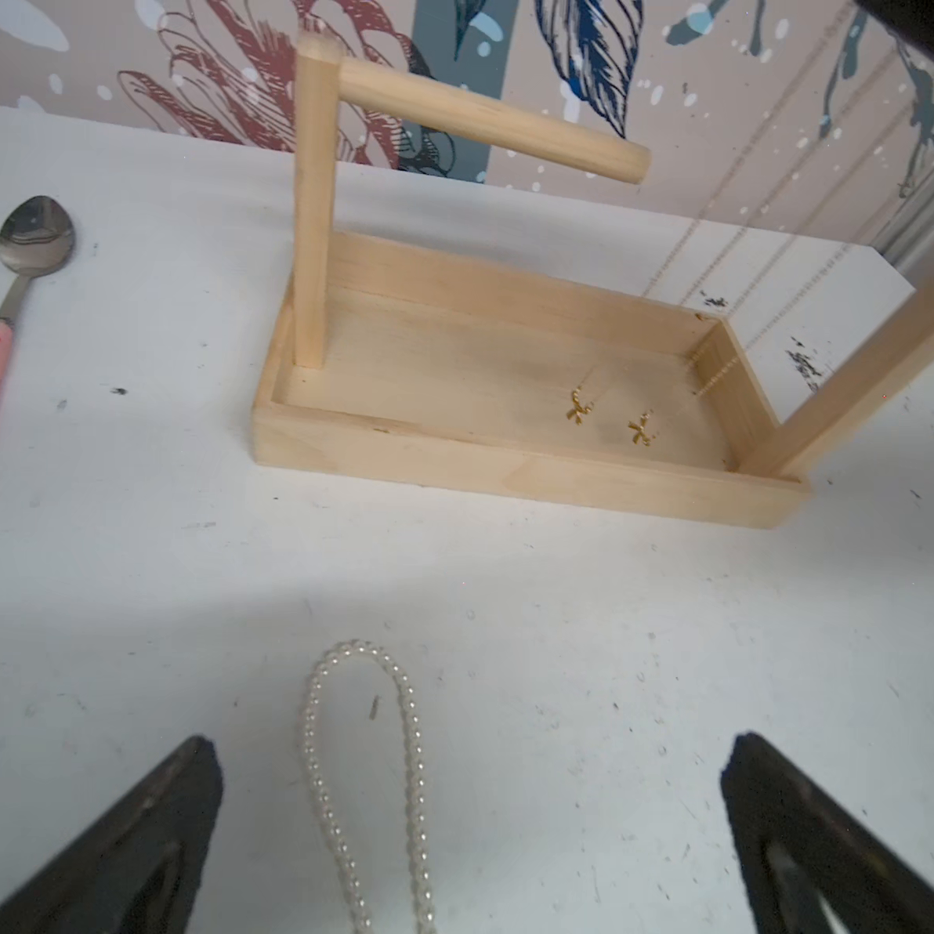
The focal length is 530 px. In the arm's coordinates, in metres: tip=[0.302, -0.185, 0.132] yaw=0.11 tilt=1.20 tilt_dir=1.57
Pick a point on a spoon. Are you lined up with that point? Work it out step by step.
Spoon: at (36, 240)
Going straight down, the gripper lands at: (374, 849)
Offset right in the image ≈ -0.216 m
Offset up in the image ≈ 0.251 m
Image right, in the arm's axes = (cos(yaw), sin(yaw)) = (cos(0.11), sin(0.11)) = (0.994, 0.110)
Image up, in the arm's axes = (-sin(yaw), cos(yaw)) = (-0.110, 0.994)
Move = offset right × image right + offset up × image up = -0.216 × (0.994, 0.110) + 0.251 × (-0.110, 0.994) = (-0.242, 0.226) m
Target = tip + move = (0.302, -0.185) + (-0.242, 0.226) = (0.060, 0.041) m
Distance to move = √((-0.242)² + 0.226²) = 0.331 m
Lined up (within 0.02 m)? 0.331 ≥ 0.02, so no
